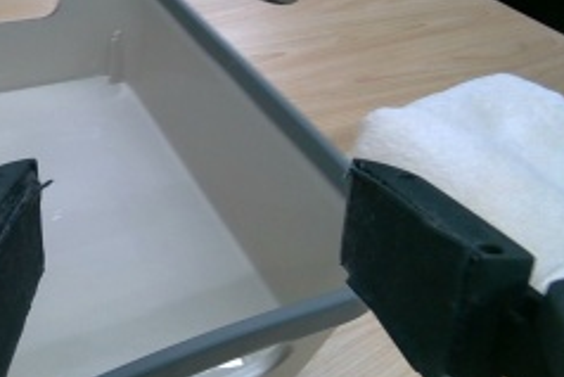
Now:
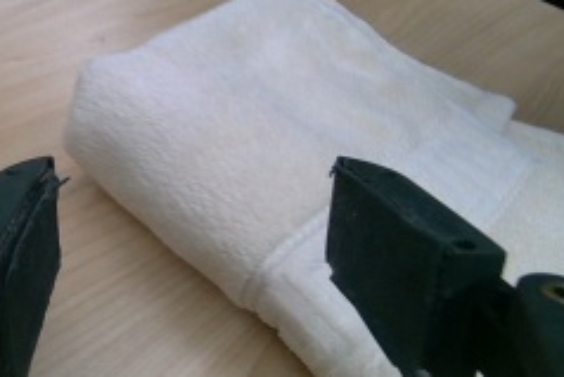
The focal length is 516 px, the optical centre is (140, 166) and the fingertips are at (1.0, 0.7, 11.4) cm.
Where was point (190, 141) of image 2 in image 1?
[472, 183]
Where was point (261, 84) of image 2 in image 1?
[511, 151]
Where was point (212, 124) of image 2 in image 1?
[489, 173]
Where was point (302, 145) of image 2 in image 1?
[563, 203]
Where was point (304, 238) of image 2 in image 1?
out of view
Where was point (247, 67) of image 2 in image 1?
[497, 136]
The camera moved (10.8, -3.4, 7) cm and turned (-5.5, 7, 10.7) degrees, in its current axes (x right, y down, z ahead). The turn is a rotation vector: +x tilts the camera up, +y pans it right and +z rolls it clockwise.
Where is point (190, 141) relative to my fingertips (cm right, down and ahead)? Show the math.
Same point in image 1: (472, 183)
Lens distortion: small
Without the rotation = (472, 183) rotated by (5.5, -7, -10.7) degrees = (384, 81)
Disparity in x = 384 - 190 = 194 px
Pixels from centre = 384 - 140 = 244 px
Depth = (focal length * move right - pixels from centre * move ahead) / disparity = (516 * 10.8 - 244 * 7) / 194 = (5572.8 - 1708) / 194 = 3864.8 / 194 = 19.9 cm
Right of the camera = (x - centre x) * depth / focal length = (190 - 140) * 19.9 / 516 = 1.9 cm
Down from the camera = (y - centre y) * depth / focal length = (141 - 166) * 19.9 / 516 = -1.0 cm
Offset = (right, down, depth) - fingertips = (1.9, -1.0, 19.9) - (1.0, 0.7, 11.4) = (0.9, -1.7, 8.5) cm
Between the fingers? no
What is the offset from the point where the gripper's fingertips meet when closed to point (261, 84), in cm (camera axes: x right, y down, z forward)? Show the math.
Same point in image 1: (511, 151)
Lens distortion: small
Without the rotation = (511, 151) rotated by (5.5, -7, -10.7) degrees = (414, 45)
Disparity in x = 414 - 261 = 153 px
Pixels from centre = 414 - 140 = 274 px
Depth = (focal length * move right - pixels from centre * move ahead) / disparity = (516 * 10.8 - 274 * 7) / 153 = (5572.8 - 1918) / 153 = 3654.8 / 153 = 23.9 cm
Right of the camera = (x - centre x) * depth / focal length = (261 - 140) * 23.9 / 516 = 5.6 cm
Down from the camera = (y - centre y) * depth / focal length = (84 - 166) * 23.9 / 516 = -3.8 cm
Offset = (right, down, depth) - fingertips = (5.6, -3.8, 23.9) - (1.0, 0.7, 11.4) = (4.6, -4.5, 12.5) cm
Between the fingers? no
